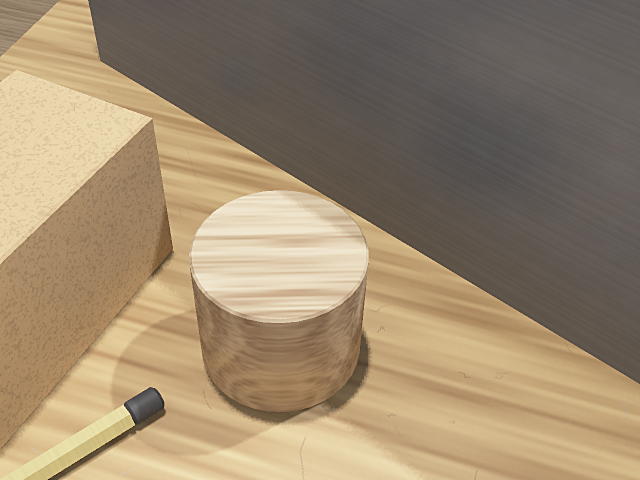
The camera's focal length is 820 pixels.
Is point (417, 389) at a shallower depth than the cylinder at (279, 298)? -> no
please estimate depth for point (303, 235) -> about 22.8 cm
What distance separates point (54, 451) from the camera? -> about 22.1 cm
